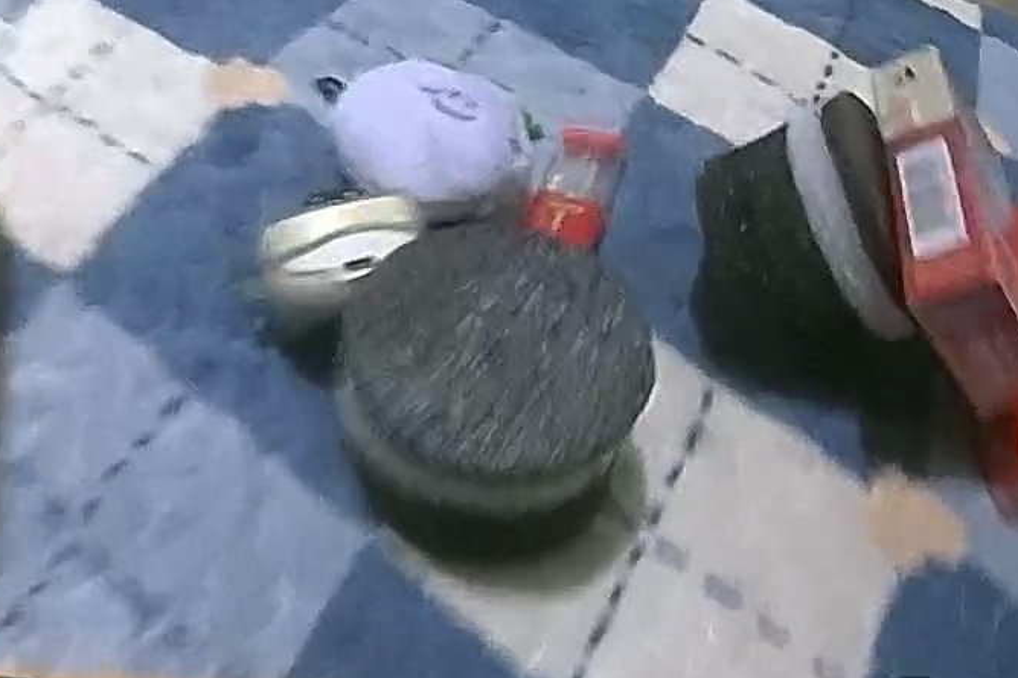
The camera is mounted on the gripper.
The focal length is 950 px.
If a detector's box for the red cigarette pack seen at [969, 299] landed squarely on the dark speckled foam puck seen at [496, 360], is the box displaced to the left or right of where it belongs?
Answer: left
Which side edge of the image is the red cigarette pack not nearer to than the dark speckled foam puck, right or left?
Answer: left
